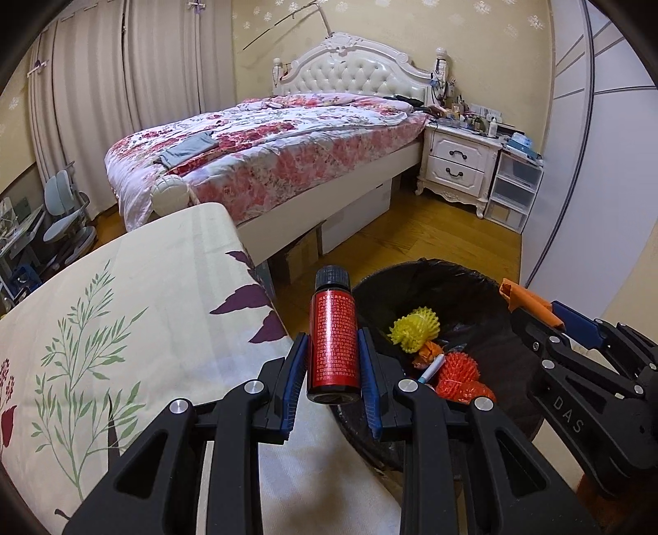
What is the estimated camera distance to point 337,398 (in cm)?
9.7

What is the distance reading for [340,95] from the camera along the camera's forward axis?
1.425 metres

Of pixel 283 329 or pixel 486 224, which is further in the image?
pixel 486 224

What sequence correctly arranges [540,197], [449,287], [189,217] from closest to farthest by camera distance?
1. [189,217]
2. [449,287]
3. [540,197]

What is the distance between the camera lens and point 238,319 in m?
0.184

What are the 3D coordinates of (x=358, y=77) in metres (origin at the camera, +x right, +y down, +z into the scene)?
(0.248, -1.748, 1.693)

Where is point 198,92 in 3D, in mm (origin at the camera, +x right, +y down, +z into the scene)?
(-1512, -2106, 2007)

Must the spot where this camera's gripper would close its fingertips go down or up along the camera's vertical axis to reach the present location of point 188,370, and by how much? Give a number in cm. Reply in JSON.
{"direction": "down", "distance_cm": 3.0}

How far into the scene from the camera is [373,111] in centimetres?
119.8

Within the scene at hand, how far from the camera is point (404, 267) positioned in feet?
1.058

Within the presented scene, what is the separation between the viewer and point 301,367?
0.319 feet

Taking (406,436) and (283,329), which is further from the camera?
(283,329)

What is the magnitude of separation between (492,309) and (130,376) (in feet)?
1.349

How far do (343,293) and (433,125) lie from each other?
5.593 feet

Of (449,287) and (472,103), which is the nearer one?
(449,287)

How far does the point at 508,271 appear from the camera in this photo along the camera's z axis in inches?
44.31

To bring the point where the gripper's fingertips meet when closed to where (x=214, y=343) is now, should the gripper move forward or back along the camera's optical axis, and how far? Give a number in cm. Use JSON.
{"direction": "forward", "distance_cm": 3.5}

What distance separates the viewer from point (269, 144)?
66.5cm

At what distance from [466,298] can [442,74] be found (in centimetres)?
195.2

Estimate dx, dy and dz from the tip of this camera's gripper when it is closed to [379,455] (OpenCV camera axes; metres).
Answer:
(0.039, 0.105, 0.028)

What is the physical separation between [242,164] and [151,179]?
252 mm

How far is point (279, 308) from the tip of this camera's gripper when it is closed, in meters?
0.893

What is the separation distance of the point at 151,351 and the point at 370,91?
7.650 feet

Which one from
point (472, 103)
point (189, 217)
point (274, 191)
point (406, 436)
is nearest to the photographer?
point (406, 436)

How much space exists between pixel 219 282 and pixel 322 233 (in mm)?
939

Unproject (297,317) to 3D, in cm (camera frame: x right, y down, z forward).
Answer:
(-12.6, 15.7, 96.6)

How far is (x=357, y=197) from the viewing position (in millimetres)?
1149
